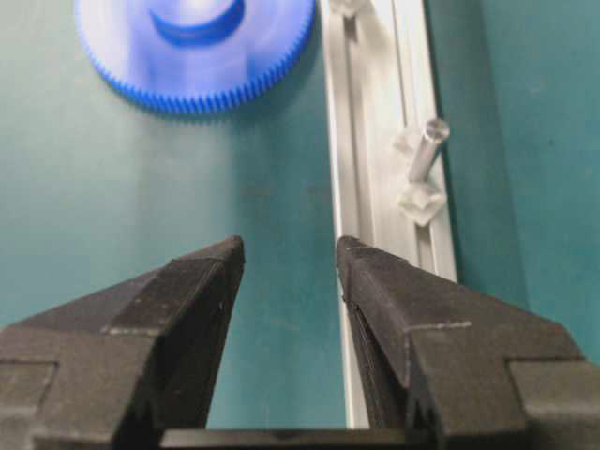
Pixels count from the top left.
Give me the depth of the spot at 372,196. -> 13.2 in
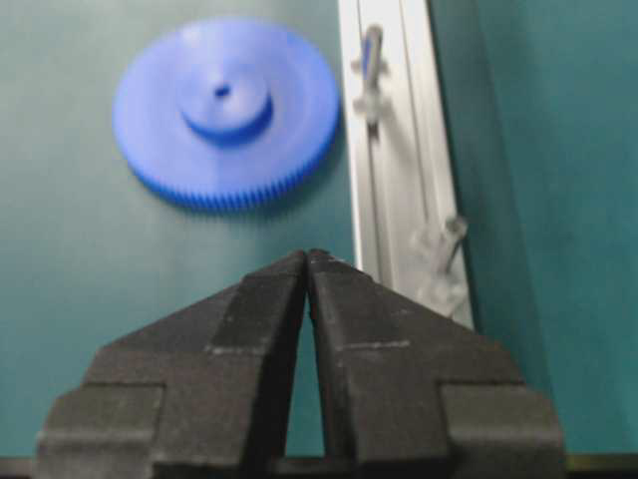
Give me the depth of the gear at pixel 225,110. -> 16.6 in
